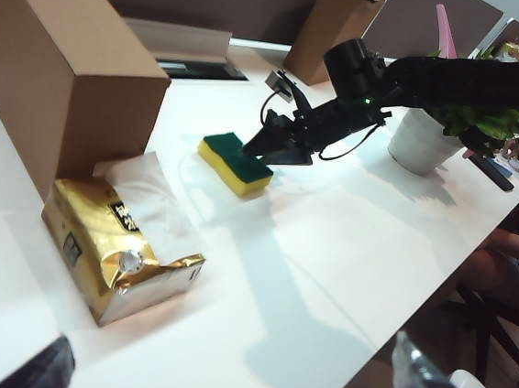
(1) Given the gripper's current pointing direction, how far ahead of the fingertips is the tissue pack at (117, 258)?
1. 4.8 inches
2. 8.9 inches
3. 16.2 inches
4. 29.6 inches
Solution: 2
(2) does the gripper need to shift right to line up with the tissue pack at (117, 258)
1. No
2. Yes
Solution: 1
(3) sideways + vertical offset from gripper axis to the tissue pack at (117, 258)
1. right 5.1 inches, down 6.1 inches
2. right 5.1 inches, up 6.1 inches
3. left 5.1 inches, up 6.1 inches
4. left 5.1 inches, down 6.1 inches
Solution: 4
